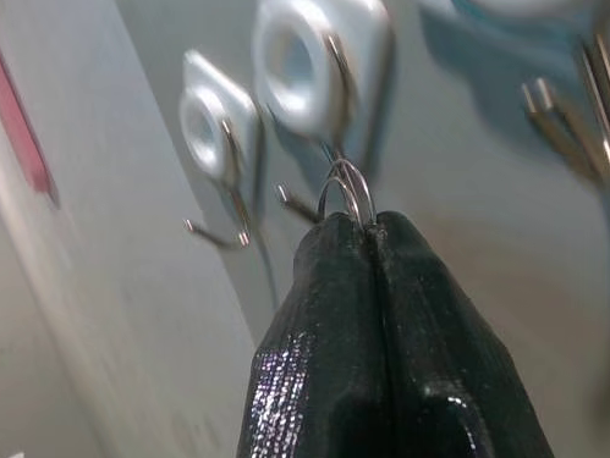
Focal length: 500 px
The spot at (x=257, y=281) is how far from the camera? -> Roughly 19.8cm.
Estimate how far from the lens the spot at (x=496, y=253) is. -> Roughly 9.9cm.
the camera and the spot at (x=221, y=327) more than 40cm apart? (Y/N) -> N.
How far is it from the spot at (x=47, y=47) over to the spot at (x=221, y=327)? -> Roughly 22.8cm.
